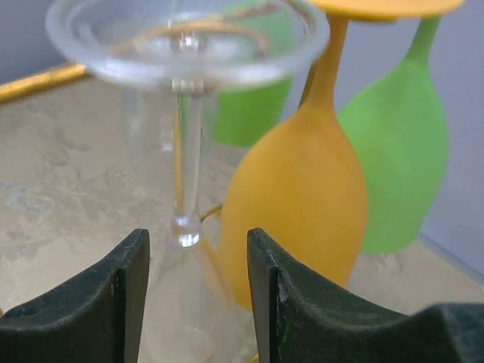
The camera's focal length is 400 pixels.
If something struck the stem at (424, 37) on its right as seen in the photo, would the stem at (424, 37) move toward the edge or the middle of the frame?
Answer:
the middle
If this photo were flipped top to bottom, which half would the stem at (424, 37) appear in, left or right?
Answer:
right
